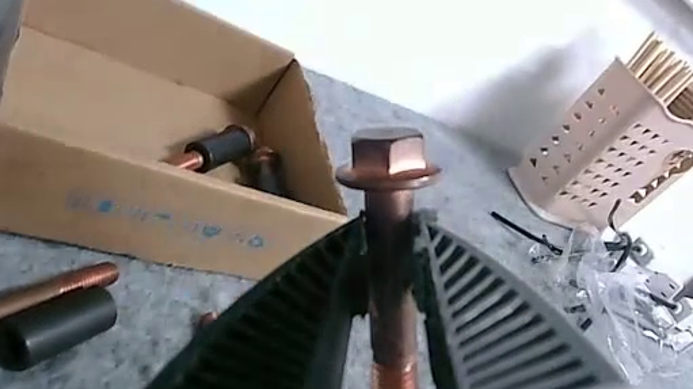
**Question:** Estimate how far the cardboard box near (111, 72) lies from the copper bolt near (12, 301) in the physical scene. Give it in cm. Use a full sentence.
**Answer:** The estimated distance from the cardboard box near (111, 72) to the copper bolt near (12, 301) is 16.7 centimeters.

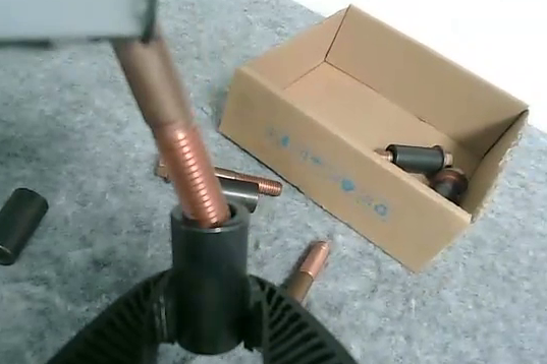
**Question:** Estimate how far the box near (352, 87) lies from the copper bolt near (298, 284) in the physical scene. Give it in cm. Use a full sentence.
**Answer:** The estimated distance from the box near (352, 87) to the copper bolt near (298, 284) is 20.4 centimeters.

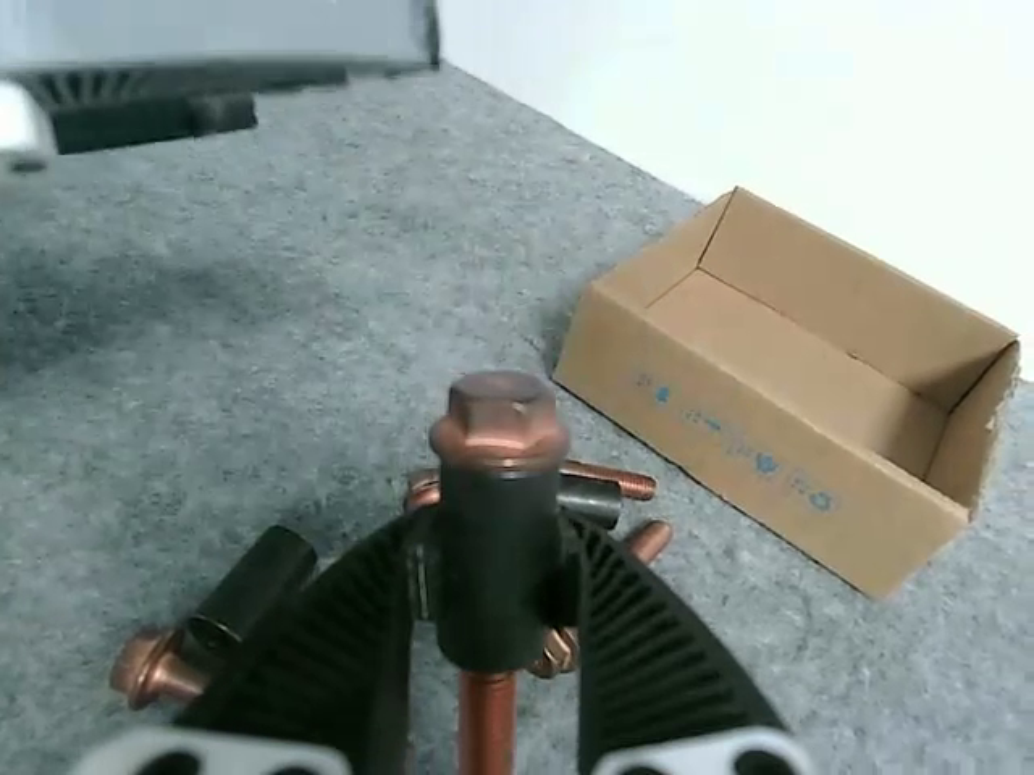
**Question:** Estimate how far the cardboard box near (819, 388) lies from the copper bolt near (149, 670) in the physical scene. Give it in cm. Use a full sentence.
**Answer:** The estimated distance from the cardboard box near (819, 388) to the copper bolt near (149, 670) is 29.4 centimeters.

